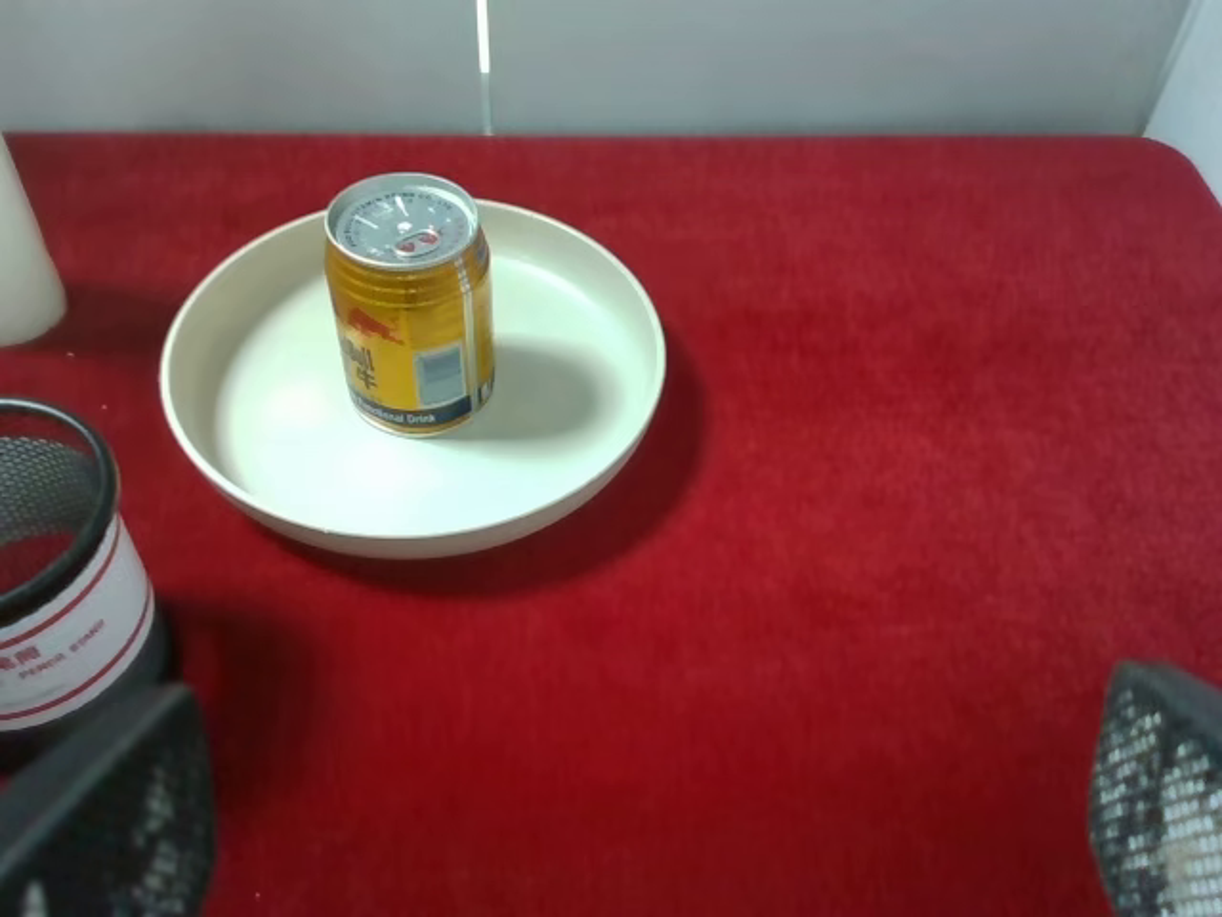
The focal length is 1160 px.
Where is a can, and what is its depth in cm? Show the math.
Position in the image: (409, 281)
Endpoints: (403, 173), (414, 435)
Size in the image = sqrt((414 - 403)**2 + (435 - 173)**2) = 262 px
True size ~ 10.8 cm
Distance from the camera = focal length * true size / size in the image = 1160 * 10.8 / 262 = 47.8 cm
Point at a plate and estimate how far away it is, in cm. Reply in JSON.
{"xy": [260, 411], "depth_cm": 50.3}
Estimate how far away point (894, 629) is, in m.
0.45
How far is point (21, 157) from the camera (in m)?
0.62
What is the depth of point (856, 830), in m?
0.40
